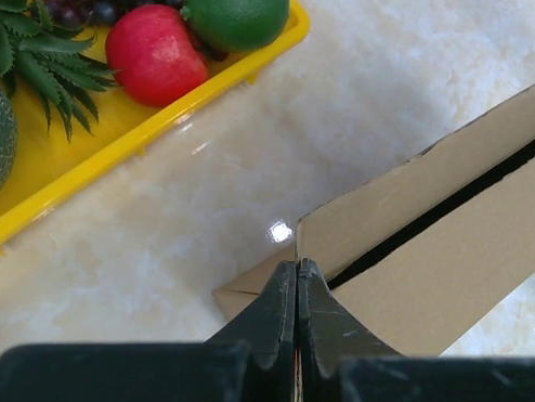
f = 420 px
Q1. Was the camera aimed too far right to have the yellow plastic tray seen at (53, 168) centred?
A1. yes

Q2. Which way should the camera pan to push the yellow plastic tray seen at (53, 168) further from the centre of the view, left or right?
A2. right

